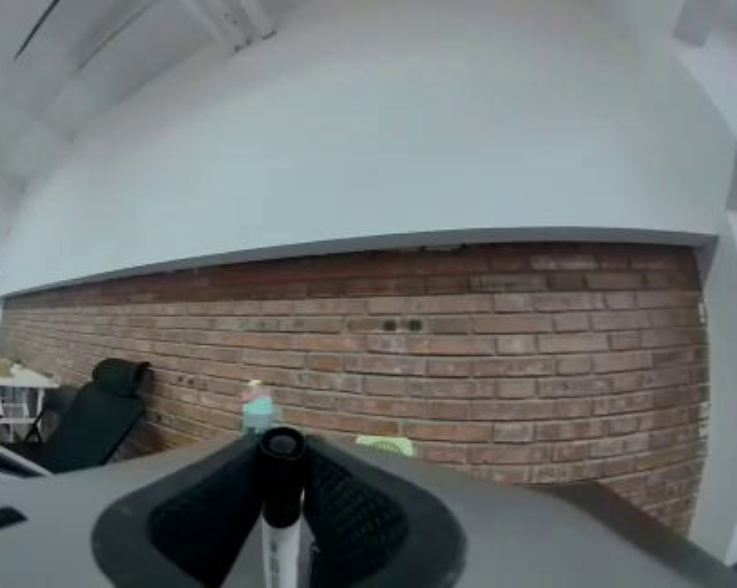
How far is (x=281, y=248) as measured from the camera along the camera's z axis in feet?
2.697

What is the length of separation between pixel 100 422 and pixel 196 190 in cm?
101.2

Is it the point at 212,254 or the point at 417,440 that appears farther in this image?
the point at 212,254

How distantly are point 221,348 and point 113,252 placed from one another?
82.2cm

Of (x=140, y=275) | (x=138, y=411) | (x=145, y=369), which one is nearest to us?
(x=138, y=411)

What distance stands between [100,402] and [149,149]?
1.368m

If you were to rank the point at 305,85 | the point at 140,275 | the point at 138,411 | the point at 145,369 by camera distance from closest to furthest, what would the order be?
the point at 138,411 < the point at 145,369 < the point at 305,85 < the point at 140,275

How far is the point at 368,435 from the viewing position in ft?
2.461

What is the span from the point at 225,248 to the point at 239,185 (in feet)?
0.847

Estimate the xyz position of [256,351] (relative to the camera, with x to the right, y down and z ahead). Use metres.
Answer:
(-0.376, 0.200, 0.864)

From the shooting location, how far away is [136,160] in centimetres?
112.0

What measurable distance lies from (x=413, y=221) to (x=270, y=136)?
659mm

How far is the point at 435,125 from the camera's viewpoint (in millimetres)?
819

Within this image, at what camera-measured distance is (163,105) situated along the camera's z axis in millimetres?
1214

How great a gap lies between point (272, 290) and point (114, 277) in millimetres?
926

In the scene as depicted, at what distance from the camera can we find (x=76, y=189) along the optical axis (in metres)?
1.264

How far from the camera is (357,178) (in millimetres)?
814

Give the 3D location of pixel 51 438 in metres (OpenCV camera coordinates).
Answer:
(-1.259, 0.616, 0.553)

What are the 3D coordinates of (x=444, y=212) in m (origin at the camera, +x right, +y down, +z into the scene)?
(0.207, -0.215, 0.741)

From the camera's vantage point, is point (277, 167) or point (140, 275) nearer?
point (277, 167)

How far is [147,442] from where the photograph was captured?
824mm

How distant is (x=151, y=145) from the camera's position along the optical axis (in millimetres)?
1119

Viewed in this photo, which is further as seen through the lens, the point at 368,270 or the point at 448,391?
the point at 368,270
